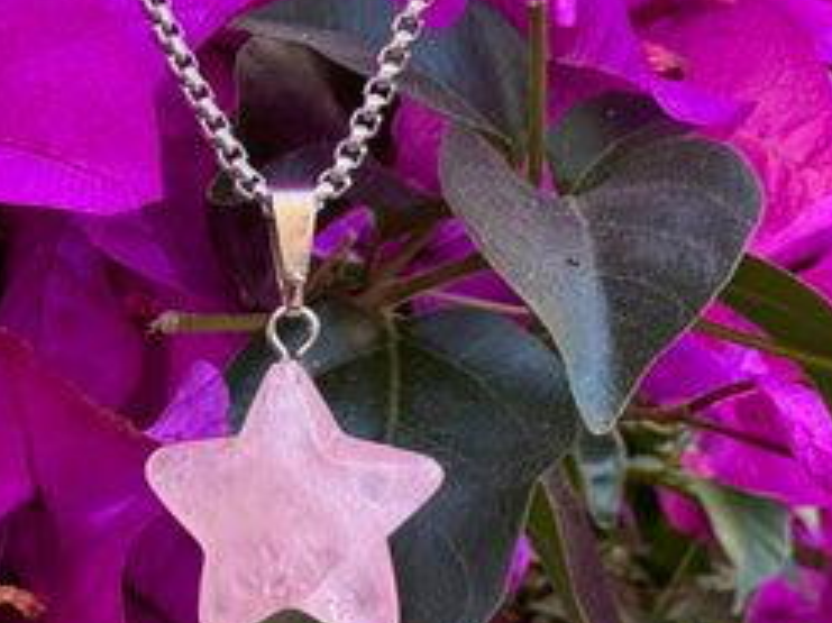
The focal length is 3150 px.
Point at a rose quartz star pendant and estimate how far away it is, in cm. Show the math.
Position in the image: (294, 489)
Edge pixels: (277, 193), (301, 611)
Size in pixels = √((301 − 277)² + (611 − 193)²) = 419 px
Physical size ≈ 2.9 cm
Depth = focal length × physical size / size in pixels = 3150 × 2.9 / 419 = 21.8 cm
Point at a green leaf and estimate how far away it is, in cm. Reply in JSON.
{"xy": [442, 543], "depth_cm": 23.0}
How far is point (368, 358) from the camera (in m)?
0.249
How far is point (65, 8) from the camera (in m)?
0.232
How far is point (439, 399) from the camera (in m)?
0.244
